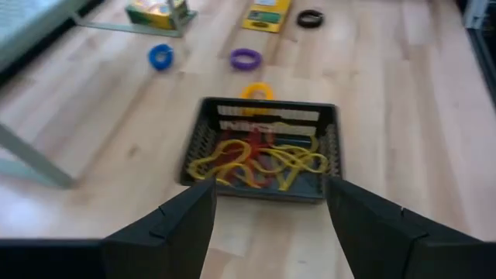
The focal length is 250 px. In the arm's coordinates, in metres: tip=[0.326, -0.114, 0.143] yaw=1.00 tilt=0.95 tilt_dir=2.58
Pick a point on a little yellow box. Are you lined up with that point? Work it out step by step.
Little yellow box: at (264, 18)
Spot straight below the gripper: (265, 256)
Gap right in the image ≈ 0.014 m
Gap up in the image ≈ 0.414 m
Image right, in the arm's axes = (cos(yaw), sin(yaw)) = (cos(1.00), sin(1.00)) = (0.540, 0.841)
Image up, in the arm's axes = (-sin(yaw), cos(yaw)) = (-0.841, 0.540)
Move = gap right × image right + gap up × image up = 0.014 × (0.540, 0.841) + 0.414 × (-0.841, 0.540) = (-0.341, 0.235) m
New position = tip + move = (0.326, -0.114) + (-0.341, 0.235) = (-0.015, 0.121) m
Length of the move = √((-0.341)² + 0.235²) = 0.414 m
Lined up (within 0.02 m)? 0.414 ≥ 0.02, so no
